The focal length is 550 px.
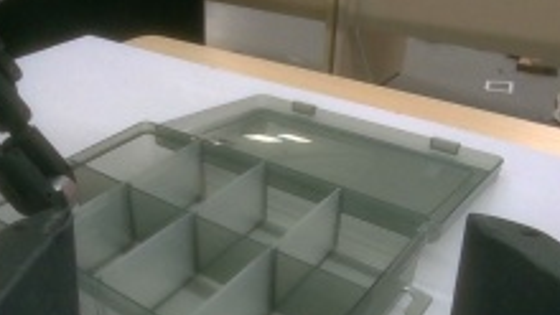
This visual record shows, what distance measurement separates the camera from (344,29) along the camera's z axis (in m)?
1.860

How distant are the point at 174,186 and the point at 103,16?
97.5 cm

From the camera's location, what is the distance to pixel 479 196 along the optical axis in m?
0.372

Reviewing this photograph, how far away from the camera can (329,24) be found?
6.104ft

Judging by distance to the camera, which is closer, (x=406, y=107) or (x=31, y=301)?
(x=31, y=301)

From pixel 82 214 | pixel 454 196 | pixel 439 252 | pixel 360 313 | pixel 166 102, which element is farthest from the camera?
pixel 166 102

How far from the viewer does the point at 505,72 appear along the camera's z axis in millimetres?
2437

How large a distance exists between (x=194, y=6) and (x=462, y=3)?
29.62 inches

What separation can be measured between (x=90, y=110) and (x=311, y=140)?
0.645ft

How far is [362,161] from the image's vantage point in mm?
405

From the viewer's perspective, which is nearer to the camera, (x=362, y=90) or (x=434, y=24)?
(x=362, y=90)

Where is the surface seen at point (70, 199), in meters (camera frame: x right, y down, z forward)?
(-0.113, 0.022, 0.286)

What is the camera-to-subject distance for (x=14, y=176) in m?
0.253

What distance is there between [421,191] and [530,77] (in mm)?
2227

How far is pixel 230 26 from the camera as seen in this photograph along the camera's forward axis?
2.834 metres

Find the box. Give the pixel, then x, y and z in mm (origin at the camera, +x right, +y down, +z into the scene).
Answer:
(238, 245), at (-20, 42, 261)

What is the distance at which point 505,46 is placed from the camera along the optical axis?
1.651 m

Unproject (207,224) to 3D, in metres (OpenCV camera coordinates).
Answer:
(-0.036, 0.033, 0.267)
